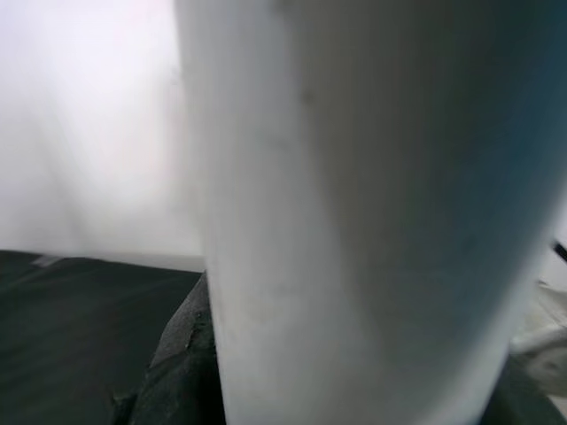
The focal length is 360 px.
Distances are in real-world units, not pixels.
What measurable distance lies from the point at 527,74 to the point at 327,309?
0.059 m

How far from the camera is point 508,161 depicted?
0.232 feet

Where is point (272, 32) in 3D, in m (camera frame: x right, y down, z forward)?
(-0.004, -0.052, 0.103)

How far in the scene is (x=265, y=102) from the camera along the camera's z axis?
0.351 feet

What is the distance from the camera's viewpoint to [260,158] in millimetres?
104

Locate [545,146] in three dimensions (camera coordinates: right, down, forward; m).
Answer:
(0.058, -0.015, 0.080)

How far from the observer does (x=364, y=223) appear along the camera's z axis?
6.4 centimetres

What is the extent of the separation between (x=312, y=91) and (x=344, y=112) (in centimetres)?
1.3

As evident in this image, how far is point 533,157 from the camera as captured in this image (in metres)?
0.077

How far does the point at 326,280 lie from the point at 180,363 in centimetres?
3.0

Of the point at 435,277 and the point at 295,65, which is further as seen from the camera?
the point at 295,65

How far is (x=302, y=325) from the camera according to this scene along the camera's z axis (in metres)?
0.059

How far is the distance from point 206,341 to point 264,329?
13 mm

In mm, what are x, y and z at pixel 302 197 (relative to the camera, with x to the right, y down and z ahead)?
(3, -3, 73)

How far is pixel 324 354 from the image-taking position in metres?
0.057

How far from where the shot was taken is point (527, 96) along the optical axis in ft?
0.228

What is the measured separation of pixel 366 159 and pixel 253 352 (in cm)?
4.1

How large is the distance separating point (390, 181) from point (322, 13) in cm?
4.0

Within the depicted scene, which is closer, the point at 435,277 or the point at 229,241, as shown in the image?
the point at 435,277

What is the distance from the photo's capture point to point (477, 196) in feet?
0.219

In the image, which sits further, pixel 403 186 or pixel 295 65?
pixel 295 65
